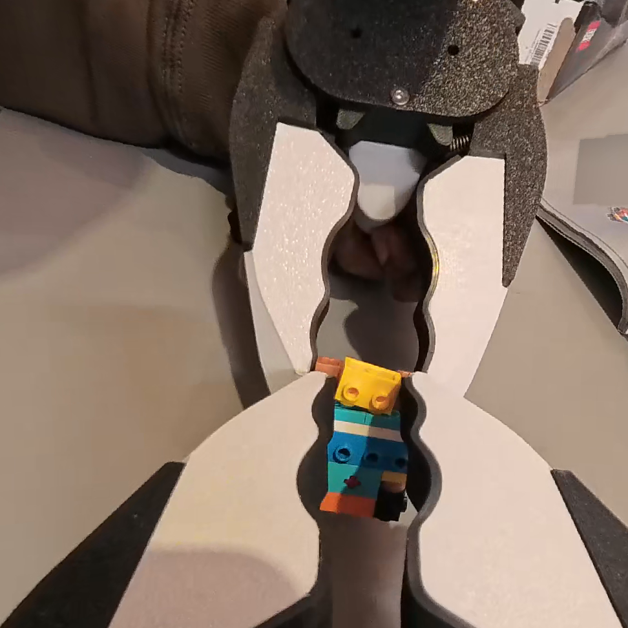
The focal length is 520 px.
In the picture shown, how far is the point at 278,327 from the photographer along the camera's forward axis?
158 millimetres

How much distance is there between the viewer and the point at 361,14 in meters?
0.177

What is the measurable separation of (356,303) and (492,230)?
0.313 ft

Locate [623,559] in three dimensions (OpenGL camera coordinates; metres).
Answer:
(0.047, -0.036, -0.068)

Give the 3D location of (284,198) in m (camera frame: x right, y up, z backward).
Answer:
(-0.007, 0.032, -0.168)

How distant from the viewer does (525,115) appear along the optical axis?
17.5 centimetres

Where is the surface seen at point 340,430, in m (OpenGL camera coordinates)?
(0.008, -0.033, -0.140)

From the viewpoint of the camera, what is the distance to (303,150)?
0.564ft

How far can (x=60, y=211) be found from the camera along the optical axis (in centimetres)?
26.3

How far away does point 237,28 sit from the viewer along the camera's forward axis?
262mm

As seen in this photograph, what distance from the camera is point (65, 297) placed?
0.227 m

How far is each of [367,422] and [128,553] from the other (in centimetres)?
7.7

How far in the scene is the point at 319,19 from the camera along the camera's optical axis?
0.177 m

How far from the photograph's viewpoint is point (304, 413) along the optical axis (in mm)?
108
